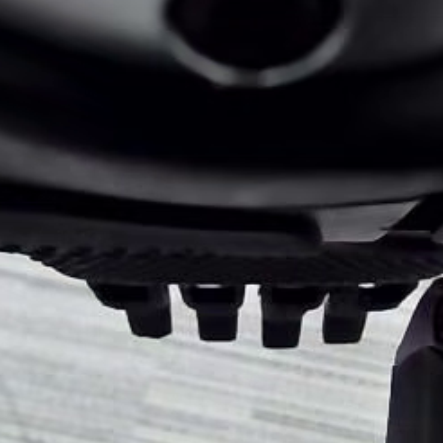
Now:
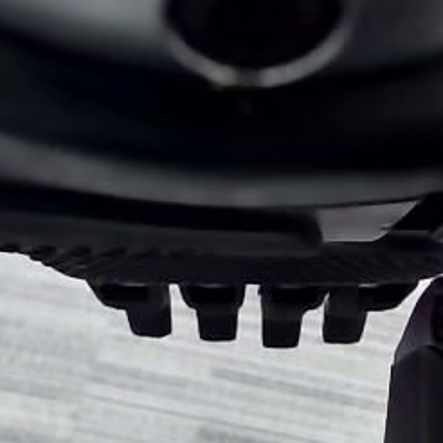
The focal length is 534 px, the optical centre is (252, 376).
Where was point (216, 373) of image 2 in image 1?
[258, 415]
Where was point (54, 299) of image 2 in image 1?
[104, 343]
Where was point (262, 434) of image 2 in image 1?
out of view
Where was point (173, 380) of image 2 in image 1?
[217, 423]
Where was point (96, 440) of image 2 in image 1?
out of view
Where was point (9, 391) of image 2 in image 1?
[60, 434]
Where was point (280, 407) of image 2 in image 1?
out of view
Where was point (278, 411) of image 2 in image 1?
out of view
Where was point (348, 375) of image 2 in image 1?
hidden
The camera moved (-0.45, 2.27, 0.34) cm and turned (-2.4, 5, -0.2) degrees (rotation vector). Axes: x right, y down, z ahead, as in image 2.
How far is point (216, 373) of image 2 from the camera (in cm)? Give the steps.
Match in image 1: (258, 415)
Lens distortion: small
Without the rotation = (258, 415) rotated by (2.4, -5, 0.2) degrees = (211, 393)
Parallax in y = 393 − 373 = 20 px
Pixels from centre = 393 − 376 = 17 px
Depth = (focal length × move down − pixels from centre × move ahead) ÷ parallax = (534 × 2.27 − 17 × 0.34) ÷ 20 = (1212.18 − 5.78) ÷ 20 = 1206.4 ÷ 20 = 60.3 cm
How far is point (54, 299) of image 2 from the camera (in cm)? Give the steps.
Match in image 1: (104, 343)
Lens distortion: small
Without the rotation = (104, 343) rotated by (2.4, -5, 0.2) degrees = (52, 319)
Parallax in y = 319 − 299 = 20 px
Pixels from centre = 319 − 376 = -57 px
Depth = (focal length × move down − pixels from centre × move ahead) ÷ parallax = (534 × 2.27 − (-57) × 0.34) ÷ 20 = (1212.18 − (-19.38)) ÷ 20 = 1231.56 ÷ 20 = 61.6 cm
